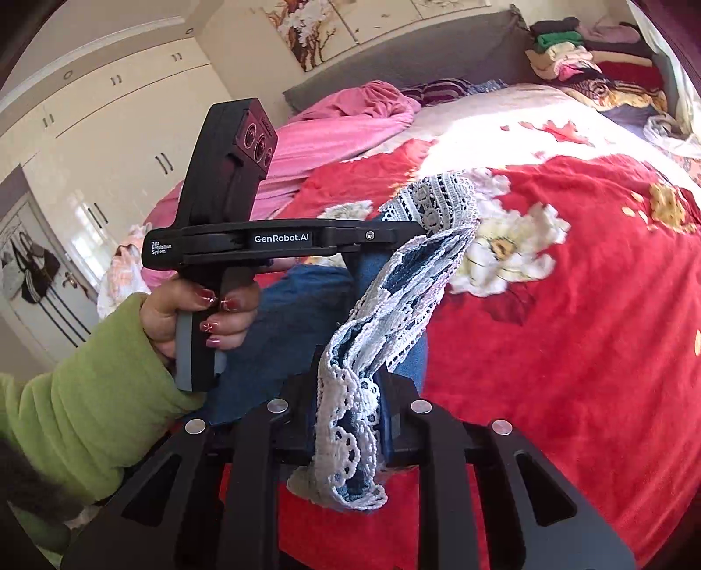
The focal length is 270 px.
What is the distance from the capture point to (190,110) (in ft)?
6.423

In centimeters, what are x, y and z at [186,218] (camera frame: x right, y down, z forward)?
(-9.6, -4.1, 13.6)

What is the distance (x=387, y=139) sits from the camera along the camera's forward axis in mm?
955

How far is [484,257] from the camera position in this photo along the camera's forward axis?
240 mm

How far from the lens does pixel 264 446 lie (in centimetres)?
6.1

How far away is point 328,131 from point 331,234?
84.8 centimetres

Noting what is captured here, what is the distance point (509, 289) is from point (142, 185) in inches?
101.68

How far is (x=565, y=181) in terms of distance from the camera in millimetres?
232

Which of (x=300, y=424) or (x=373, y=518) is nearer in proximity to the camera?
(x=300, y=424)

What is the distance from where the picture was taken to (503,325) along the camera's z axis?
17.2 cm

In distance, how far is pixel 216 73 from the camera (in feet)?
6.901

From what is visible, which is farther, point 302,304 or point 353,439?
point 302,304

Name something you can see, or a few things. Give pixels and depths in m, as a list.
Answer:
- pink blanket (333, 127): 0.820 m

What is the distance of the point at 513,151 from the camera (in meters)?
0.365

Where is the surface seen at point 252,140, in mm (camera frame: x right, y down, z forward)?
(-64, -98, 153)

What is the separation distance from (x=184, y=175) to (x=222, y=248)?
2.615 meters

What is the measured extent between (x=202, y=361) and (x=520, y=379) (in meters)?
0.217

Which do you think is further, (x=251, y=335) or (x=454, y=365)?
(x=251, y=335)
